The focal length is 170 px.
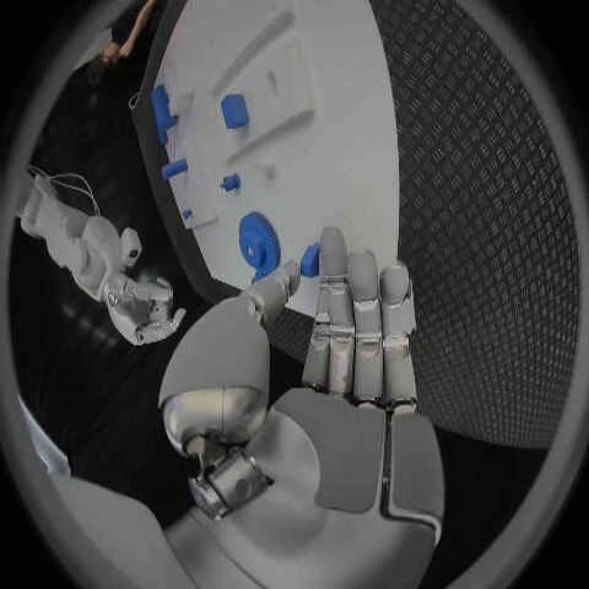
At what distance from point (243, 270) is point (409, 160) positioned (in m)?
0.236

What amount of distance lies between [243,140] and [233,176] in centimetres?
3.9

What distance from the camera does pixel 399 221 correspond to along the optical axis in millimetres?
99

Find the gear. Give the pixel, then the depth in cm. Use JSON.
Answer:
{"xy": [259, 239], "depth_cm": 16.9}

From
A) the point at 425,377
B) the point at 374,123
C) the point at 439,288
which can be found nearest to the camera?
the point at 374,123

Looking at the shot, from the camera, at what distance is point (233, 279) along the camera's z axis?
0.291 metres

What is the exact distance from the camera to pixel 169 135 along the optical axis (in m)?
0.197

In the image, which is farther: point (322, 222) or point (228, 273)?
point (228, 273)

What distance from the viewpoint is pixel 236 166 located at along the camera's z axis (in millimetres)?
153

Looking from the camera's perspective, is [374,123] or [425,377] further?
[425,377]

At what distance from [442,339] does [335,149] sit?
151 millimetres

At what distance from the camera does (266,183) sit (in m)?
0.143

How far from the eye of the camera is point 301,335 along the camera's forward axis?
0.244 m

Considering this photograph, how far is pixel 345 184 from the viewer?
105 millimetres

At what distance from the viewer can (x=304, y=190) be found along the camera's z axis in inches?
4.97

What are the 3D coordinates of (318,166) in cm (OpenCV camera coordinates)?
(1.6, -7.6, 10.9)

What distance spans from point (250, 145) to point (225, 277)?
0.230 metres

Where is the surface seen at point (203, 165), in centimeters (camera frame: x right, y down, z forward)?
(-12.4, -13.8, 17.4)
